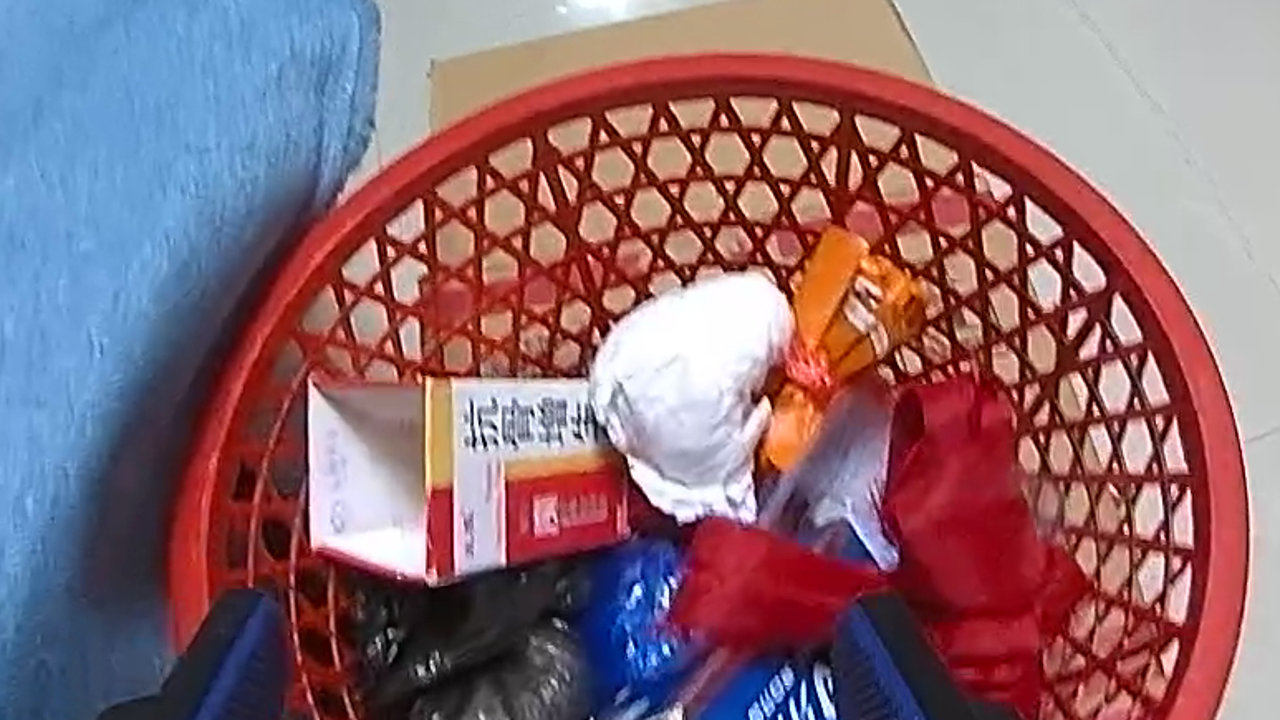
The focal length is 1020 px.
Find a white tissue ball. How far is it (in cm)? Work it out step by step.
Location: (676, 379)
Edge pixels: (659, 508), (705, 278)
Span in the image = √((705 − 659)² + (508 − 278)²) = 235 px
Actual span ≈ 6.3 cm
Depth = focal length × actual span / span in the image = 1020 × 6.3 / 235 = 27.3 cm
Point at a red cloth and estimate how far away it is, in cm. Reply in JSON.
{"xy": [989, 581], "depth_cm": 19.4}
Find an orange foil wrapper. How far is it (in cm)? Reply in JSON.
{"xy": [860, 305], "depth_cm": 27.4}
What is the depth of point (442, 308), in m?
0.293
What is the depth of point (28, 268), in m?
0.217
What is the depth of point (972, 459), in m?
0.196
